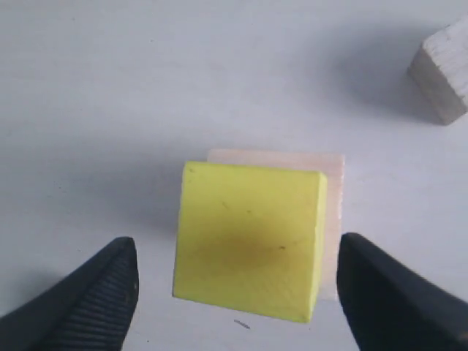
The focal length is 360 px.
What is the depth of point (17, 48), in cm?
38.0
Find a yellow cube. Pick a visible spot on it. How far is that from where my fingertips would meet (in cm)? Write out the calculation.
Where the fingertips would meet: pixel (237, 262), depth ~ 12.0 cm
Yellow cube: pixel (252, 221), depth ~ 14.9 cm
Ahead = object depth - fingertip depth = 14.9 - 12.0 = 2.9 cm
Right of the fingertips ~ 0.7 cm
Down from the fingertips ~ -0.9 cm
Straight-line distance = sqrt(ahead**2 + right**2 + down**2) = sqrt(2.9**2 + 0.7**2 + (-0.9)**2) = 3.1 cm
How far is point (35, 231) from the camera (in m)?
0.36
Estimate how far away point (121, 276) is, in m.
0.10
